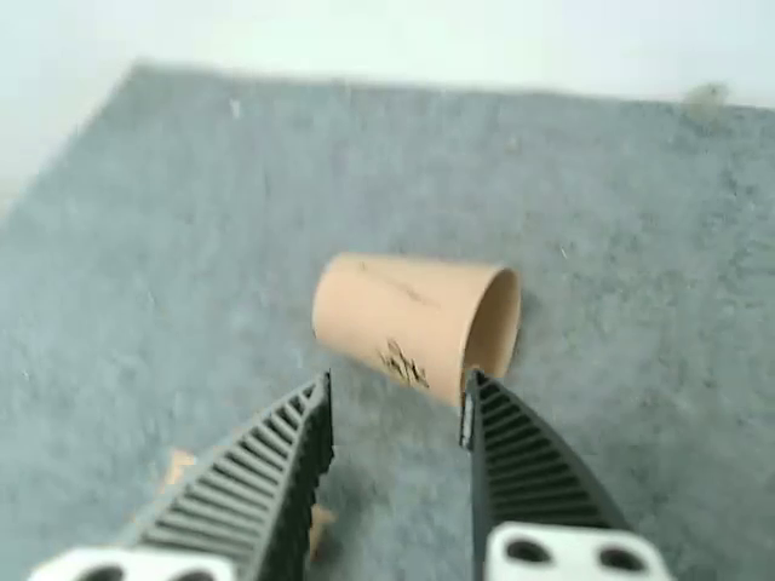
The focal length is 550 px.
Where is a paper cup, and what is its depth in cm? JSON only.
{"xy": [412, 317], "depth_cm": 23.7}
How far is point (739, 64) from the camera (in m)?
0.365
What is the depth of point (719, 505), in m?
0.228
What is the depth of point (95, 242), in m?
0.369
